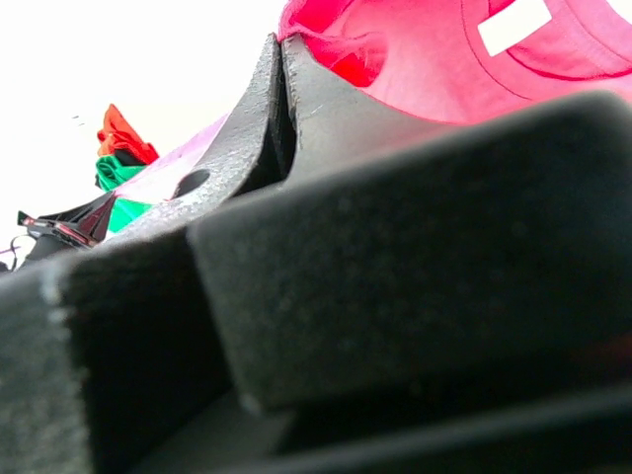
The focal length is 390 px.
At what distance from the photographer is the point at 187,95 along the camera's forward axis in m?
0.58

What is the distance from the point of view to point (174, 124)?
623 millimetres

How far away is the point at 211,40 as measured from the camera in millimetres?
525

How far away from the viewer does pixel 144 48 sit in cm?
50.6

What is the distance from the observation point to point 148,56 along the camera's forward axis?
51.7cm

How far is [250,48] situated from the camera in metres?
0.55

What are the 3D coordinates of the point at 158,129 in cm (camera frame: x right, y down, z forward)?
(-26.2, -17.8, 62.1)

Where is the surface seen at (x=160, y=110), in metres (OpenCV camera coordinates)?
(-0.247, -0.200, 0.592)

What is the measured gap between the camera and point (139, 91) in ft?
1.82

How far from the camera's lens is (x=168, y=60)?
1.734 feet

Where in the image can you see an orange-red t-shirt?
[121, 133]
